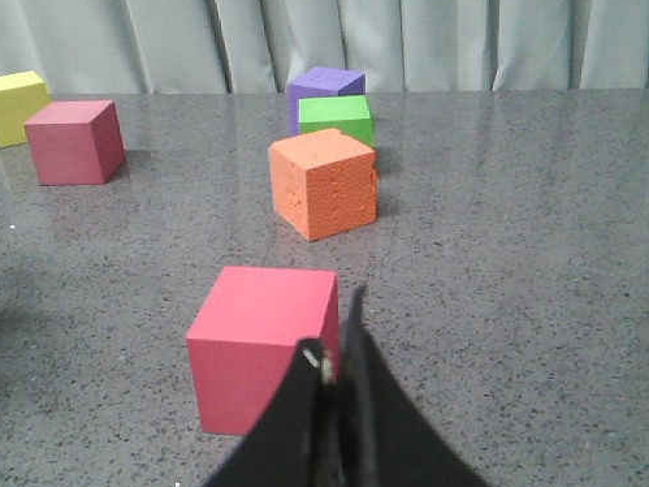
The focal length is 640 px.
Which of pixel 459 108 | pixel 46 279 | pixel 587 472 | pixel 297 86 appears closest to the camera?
pixel 587 472

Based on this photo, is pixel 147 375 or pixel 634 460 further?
pixel 147 375

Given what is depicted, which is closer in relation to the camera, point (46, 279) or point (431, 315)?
point (431, 315)

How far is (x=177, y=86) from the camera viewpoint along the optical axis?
809 millimetres

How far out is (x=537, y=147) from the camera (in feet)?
2.000

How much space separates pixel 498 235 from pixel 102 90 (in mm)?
581

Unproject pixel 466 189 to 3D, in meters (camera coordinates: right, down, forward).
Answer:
(0.121, -0.046, 0.544)

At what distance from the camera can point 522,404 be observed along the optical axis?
332 mm

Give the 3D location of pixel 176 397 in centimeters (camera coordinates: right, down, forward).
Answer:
(-7.9, 8.2, 34.8)

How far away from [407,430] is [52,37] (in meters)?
0.847

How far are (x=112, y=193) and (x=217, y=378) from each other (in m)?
0.317

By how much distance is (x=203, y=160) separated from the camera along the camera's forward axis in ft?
2.045

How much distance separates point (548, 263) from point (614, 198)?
12.0 cm

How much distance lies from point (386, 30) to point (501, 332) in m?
0.469

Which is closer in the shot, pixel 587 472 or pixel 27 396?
pixel 587 472

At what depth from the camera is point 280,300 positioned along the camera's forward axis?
12.48 inches

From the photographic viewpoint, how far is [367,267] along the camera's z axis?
447 mm

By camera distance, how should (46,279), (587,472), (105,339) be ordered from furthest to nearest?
1. (46,279)
2. (105,339)
3. (587,472)

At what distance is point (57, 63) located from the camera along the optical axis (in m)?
0.818

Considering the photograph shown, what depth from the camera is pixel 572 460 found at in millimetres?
302

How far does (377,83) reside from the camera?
0.778m

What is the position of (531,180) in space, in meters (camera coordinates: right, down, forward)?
(0.178, -0.055, 0.553)

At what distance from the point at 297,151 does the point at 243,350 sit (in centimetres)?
21.8
